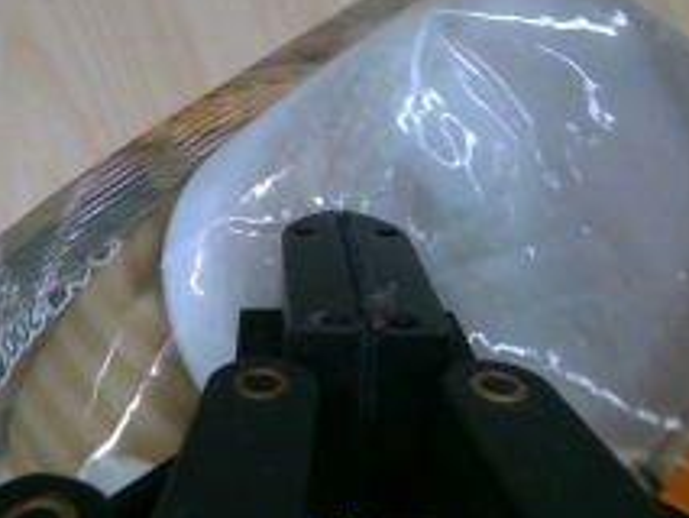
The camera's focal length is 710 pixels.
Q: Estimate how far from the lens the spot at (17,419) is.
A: approx. 10.6 cm
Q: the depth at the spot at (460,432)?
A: approx. 6.9 cm
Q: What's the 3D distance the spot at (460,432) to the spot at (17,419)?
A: approx. 7.2 cm
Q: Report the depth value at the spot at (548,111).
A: approx. 12.6 cm
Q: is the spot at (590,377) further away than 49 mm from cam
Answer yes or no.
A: yes
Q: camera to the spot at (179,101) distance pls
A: approx. 14.1 cm
